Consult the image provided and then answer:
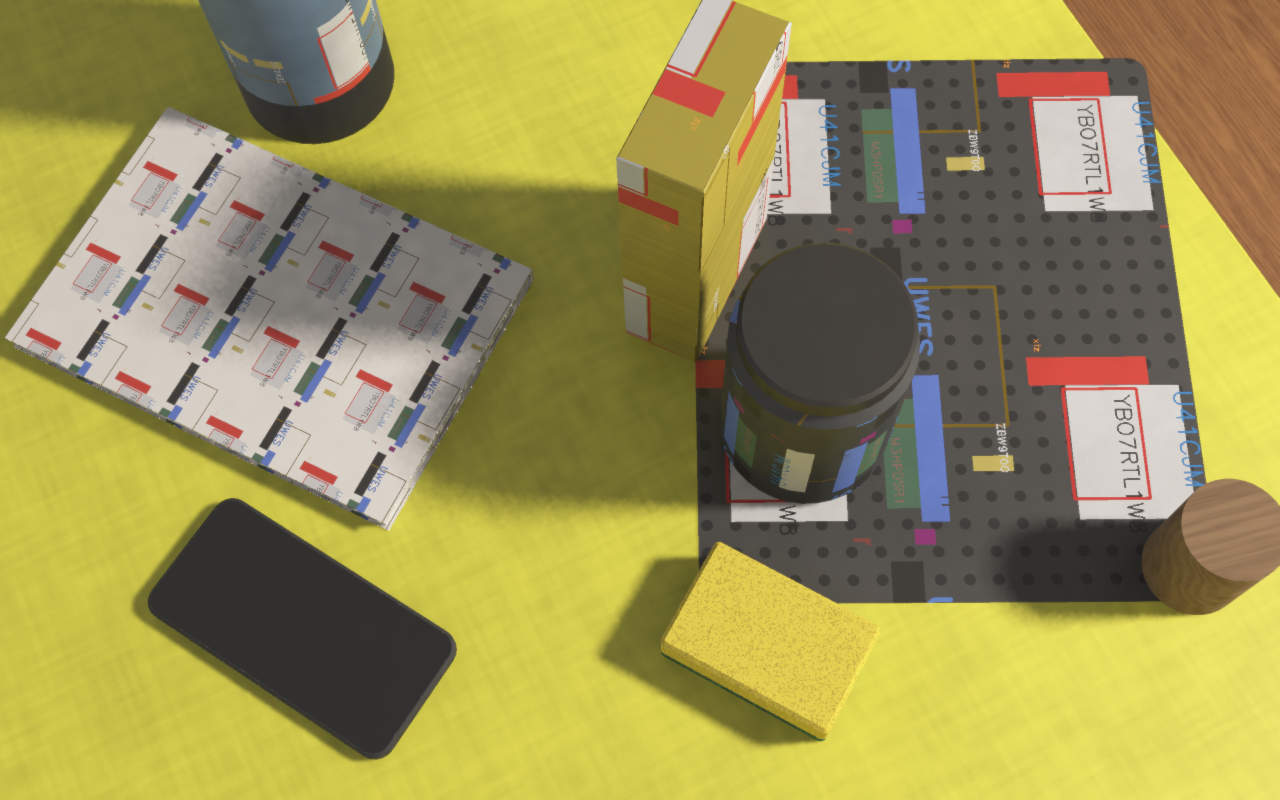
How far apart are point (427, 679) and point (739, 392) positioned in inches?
8.28

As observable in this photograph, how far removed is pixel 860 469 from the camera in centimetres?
75.8

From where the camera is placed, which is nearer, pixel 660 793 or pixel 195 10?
pixel 660 793

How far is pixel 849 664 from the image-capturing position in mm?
736

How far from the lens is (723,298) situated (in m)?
0.822

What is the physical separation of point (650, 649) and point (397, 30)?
0.395 metres

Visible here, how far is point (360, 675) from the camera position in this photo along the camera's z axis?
0.756m

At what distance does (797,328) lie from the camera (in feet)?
2.241

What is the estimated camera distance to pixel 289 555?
0.779m

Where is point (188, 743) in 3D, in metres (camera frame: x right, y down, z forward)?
(-0.220, 0.167, 0.753)

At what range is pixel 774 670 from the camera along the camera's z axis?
73.5cm

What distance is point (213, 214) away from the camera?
0.846 metres

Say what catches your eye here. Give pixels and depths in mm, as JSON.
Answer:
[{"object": "jar", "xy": [816, 371], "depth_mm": 675}, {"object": "box", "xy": [700, 173], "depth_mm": 656}]

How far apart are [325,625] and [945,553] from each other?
0.313 metres

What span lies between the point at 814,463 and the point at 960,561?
108 mm

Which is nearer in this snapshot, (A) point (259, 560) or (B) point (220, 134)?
(A) point (259, 560)

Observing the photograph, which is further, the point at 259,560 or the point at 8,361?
the point at 8,361

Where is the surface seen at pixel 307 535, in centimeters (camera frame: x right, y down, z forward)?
(-17.0, 6.9, 79.1)
